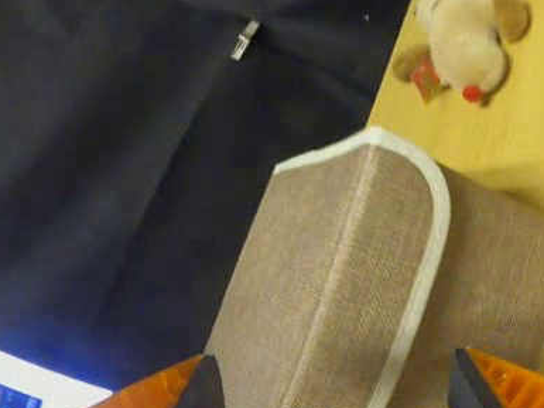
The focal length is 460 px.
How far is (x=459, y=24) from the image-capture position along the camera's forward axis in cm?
41.4

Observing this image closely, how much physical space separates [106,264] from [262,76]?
623 millimetres

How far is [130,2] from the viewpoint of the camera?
103.1cm

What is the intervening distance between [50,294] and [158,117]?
0.537 meters

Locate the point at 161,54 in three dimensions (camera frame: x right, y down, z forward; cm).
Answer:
(-27.5, -40.6, 104.4)

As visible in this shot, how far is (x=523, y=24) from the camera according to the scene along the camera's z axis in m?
0.380

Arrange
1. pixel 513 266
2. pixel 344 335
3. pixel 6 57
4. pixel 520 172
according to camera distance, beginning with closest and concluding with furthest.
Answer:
pixel 344 335, pixel 513 266, pixel 520 172, pixel 6 57

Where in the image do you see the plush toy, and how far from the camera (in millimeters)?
[464,31], 408 millimeters

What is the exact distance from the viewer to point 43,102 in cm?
99.1

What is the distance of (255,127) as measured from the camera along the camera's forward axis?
107.6cm

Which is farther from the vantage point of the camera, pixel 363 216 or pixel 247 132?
pixel 247 132

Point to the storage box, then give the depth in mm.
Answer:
(355, 312), 215 mm

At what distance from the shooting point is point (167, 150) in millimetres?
1043

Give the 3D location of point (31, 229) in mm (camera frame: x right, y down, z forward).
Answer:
(-561, 75, 977)

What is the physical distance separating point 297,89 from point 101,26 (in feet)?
1.741

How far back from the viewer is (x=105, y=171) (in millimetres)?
1017

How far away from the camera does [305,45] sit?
1059 mm

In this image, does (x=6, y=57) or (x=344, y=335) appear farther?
(x=6, y=57)

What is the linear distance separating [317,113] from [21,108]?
725mm
